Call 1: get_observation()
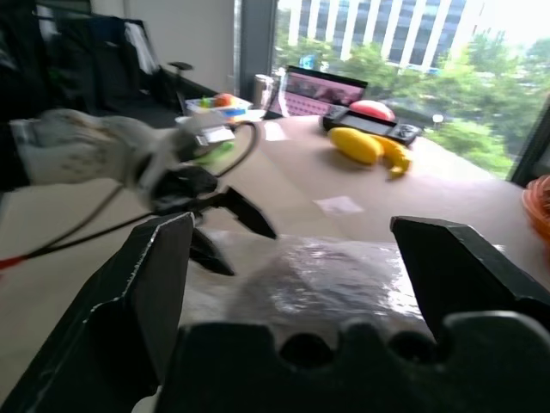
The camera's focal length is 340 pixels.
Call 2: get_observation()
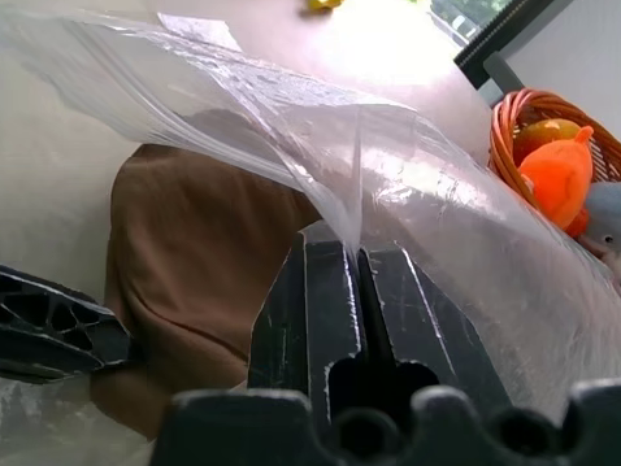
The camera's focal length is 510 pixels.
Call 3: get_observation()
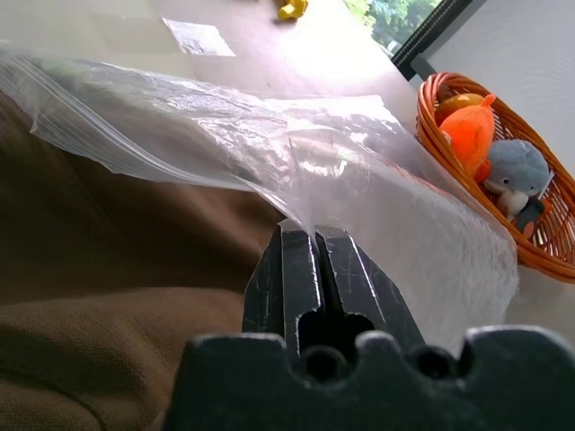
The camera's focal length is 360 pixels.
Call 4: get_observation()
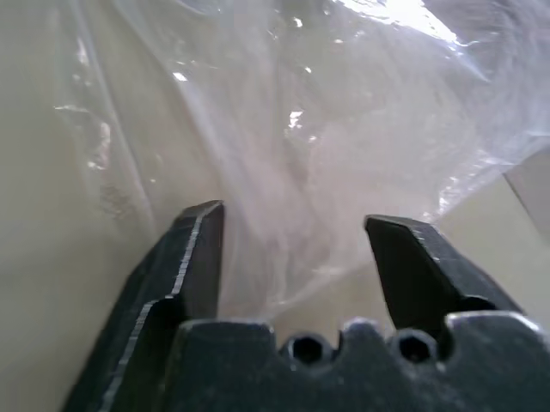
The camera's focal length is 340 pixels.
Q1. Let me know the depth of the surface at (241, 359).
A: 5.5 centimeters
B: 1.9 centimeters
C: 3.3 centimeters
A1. A

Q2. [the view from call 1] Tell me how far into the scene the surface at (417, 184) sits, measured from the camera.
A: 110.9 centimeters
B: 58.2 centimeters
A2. B

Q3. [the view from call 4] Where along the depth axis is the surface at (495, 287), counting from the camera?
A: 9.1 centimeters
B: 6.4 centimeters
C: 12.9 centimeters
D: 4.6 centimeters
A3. B

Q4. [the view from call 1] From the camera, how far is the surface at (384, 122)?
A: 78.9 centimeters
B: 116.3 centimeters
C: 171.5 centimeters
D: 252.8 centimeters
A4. A

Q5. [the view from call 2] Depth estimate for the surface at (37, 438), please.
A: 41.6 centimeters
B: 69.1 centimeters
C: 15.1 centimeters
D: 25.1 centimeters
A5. C

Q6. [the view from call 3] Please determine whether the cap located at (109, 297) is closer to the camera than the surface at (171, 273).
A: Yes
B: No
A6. A

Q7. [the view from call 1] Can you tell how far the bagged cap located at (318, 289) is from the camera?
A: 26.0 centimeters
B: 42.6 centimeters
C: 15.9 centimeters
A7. A

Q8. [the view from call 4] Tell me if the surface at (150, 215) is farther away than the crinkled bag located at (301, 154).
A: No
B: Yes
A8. A

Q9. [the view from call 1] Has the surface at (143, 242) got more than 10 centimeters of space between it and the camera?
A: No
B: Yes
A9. A

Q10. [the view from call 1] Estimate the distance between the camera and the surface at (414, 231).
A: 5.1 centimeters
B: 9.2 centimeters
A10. B

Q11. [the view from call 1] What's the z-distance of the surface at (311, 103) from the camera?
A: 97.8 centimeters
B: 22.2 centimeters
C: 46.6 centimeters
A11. A

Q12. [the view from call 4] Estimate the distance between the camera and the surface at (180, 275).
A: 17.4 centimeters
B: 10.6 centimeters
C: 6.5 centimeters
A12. C

